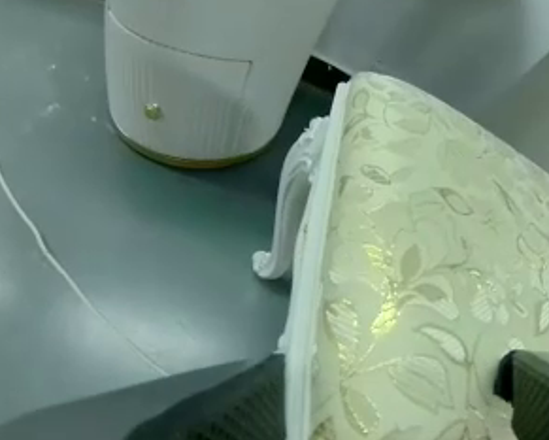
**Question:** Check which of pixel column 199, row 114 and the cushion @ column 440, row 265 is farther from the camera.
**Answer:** pixel column 199, row 114

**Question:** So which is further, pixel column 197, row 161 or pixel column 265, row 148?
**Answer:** pixel column 265, row 148

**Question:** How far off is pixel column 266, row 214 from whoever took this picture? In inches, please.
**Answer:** 23.1 inches

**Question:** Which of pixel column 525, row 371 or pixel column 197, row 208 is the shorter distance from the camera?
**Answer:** pixel column 525, row 371

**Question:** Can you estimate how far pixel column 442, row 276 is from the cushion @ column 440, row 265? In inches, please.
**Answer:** 0.2 inches

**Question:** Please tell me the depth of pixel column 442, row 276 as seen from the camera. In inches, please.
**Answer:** 3.6 inches

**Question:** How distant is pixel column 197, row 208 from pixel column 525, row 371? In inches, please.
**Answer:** 21.8 inches

